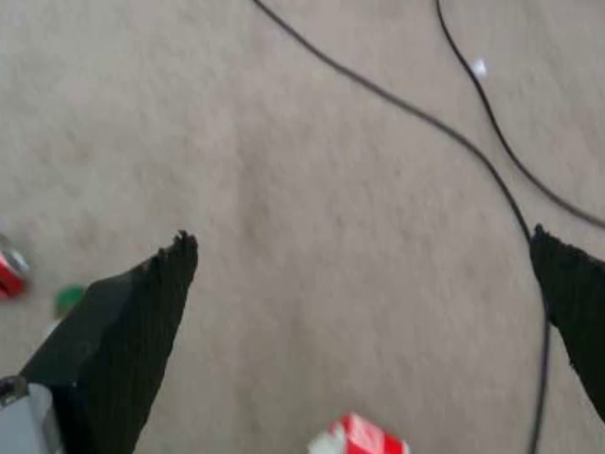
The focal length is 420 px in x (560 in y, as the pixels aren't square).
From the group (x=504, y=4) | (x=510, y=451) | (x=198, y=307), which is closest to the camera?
(x=510, y=451)

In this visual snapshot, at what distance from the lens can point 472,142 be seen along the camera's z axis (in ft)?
2.059

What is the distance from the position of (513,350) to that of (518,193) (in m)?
0.195

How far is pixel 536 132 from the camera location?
63.6 centimetres

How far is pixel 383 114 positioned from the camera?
0.660 meters

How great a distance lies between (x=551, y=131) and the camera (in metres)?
0.635

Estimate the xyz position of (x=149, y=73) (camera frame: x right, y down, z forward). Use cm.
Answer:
(-25.2, -19.1, 71.6)

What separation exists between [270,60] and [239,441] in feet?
1.576

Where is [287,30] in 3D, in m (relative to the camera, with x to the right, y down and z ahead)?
(-0.025, -0.265, 0.762)

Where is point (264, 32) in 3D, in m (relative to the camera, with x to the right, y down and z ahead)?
(-0.066, -0.261, 0.760)

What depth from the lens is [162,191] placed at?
0.600 meters

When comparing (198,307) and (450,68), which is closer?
(198,307)

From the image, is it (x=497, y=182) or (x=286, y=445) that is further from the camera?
(x=497, y=182)

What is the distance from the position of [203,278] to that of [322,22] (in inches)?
17.38

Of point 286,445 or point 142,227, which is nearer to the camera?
point 286,445

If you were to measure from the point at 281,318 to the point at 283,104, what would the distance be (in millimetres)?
287

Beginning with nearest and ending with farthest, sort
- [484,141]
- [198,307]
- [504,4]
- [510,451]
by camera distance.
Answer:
[510,451] < [198,307] < [484,141] < [504,4]

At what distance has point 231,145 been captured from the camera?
63.7 cm

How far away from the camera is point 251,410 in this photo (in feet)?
1.494

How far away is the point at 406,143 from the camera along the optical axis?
631 millimetres

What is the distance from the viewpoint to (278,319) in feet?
1.655

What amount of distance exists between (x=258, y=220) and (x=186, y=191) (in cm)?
11.1

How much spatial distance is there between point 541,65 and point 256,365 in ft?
2.053
